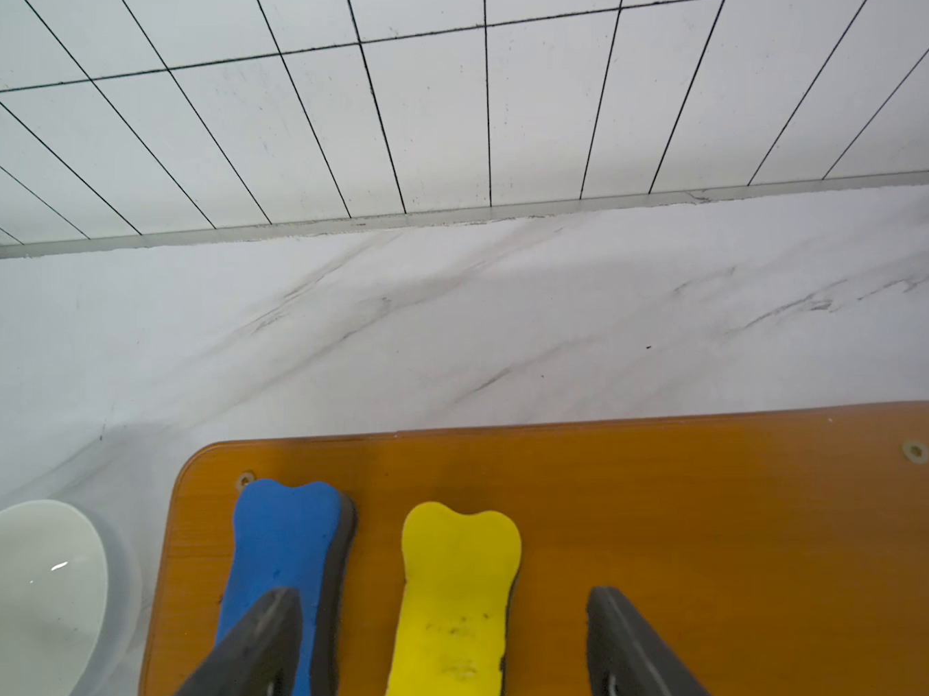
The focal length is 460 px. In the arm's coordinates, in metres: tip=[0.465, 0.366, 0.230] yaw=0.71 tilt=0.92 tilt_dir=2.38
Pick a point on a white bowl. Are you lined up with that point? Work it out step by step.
White bowl: pixel (13, 611)
Where the gripper would land, going straight down: (489, 598)
Offset right in the image ≈ -0.317 m
Offset up in the image ≈ -0.011 m
Image right, in the arm's axes = (cos(yaw), sin(yaw)) = (cos(0.71), sin(0.71)) = (0.758, 0.652)
Image up, in the arm's axes = (-sin(yaw), cos(yaw)) = (-0.652, 0.758)
Move = offset right × image right + offset up × image up = -0.317 × (0.758, 0.652) + (-0.011) × (-0.652, 0.758) = (-0.233, -0.215) m
Goal = tip + move = (0.465, 0.366) + (-0.233, -0.215) = (0.232, 0.151) m
Distance to move = √((-0.233)² + (-0.215)²) = 0.317 m
Lined up (within 0.02 m)? 0.317 ≥ 0.02, so no
